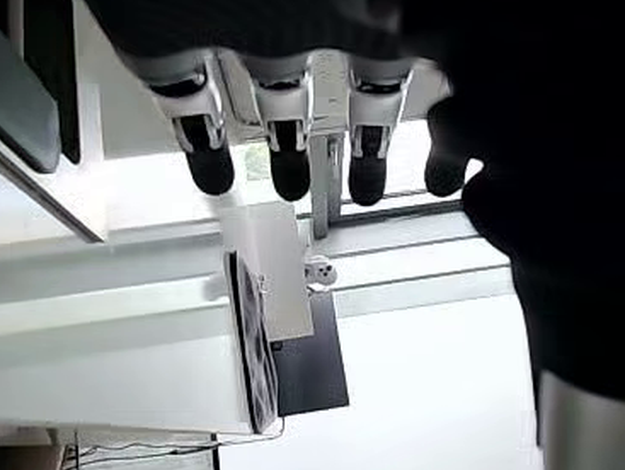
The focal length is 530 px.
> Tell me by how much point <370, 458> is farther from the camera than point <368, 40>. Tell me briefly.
Close to 1.517 m.
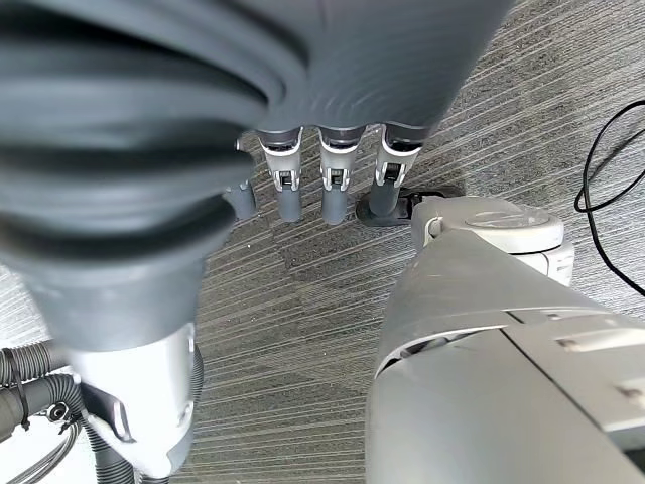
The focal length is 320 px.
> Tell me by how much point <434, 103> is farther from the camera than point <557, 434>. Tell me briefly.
Close to 0.029 m.
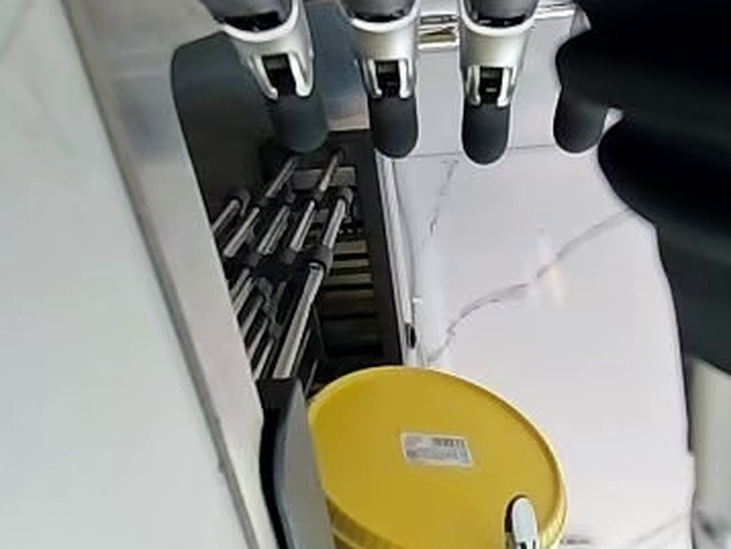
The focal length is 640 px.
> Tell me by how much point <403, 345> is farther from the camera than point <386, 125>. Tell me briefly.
Close to 0.410 m.
